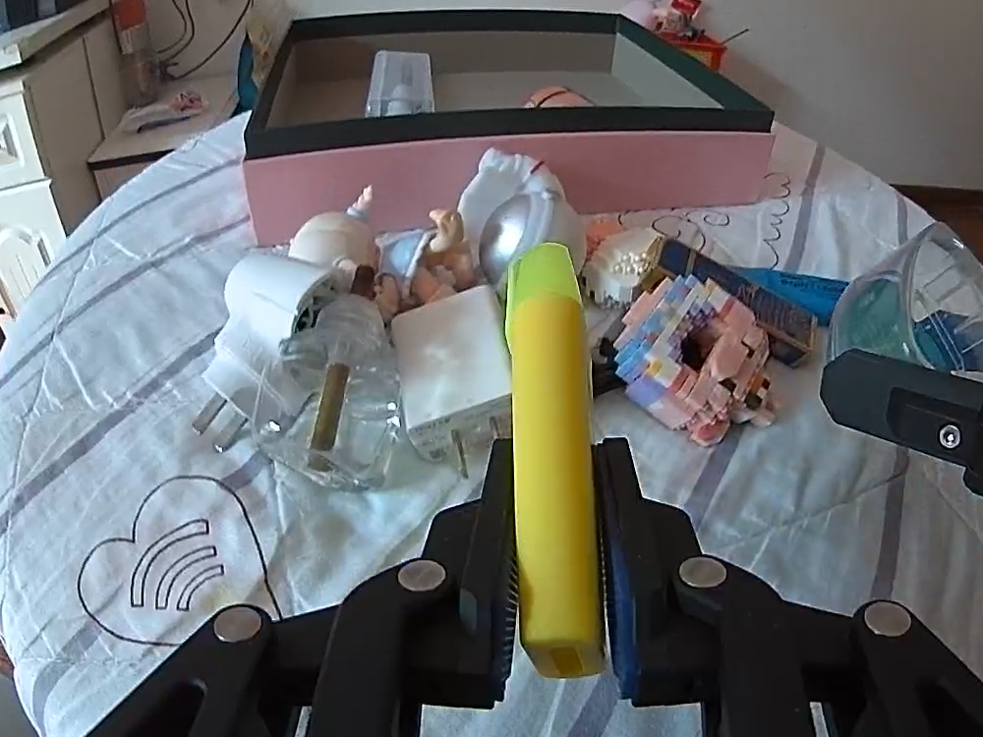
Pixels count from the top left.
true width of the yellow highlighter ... 1.3 cm
